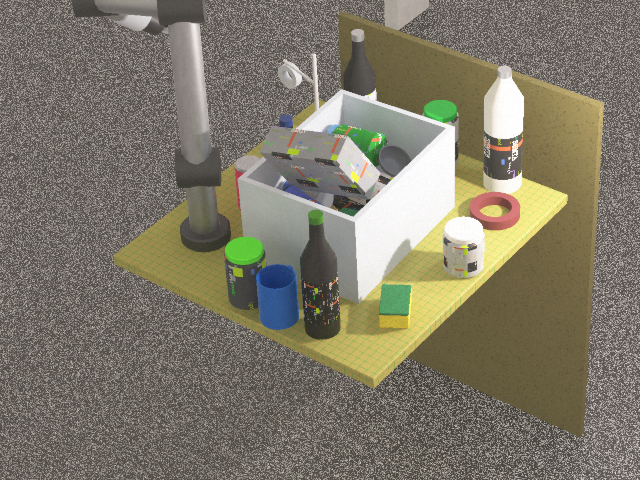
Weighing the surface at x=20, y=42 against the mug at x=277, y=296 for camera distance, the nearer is the mug at x=277, y=296.
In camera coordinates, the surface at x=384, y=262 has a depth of 3.8 metres.
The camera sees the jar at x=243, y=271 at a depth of 3.7 metres.
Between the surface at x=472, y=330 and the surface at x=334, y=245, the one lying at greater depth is the surface at x=472, y=330.
